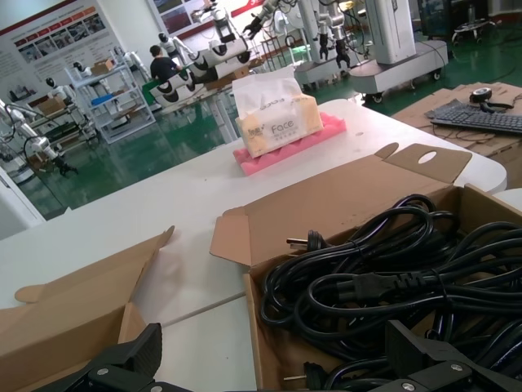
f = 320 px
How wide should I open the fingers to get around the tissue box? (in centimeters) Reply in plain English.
Just about 15.2 centimetres.
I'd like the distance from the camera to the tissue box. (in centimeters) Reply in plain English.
Somewhere near 62.5 centimetres.
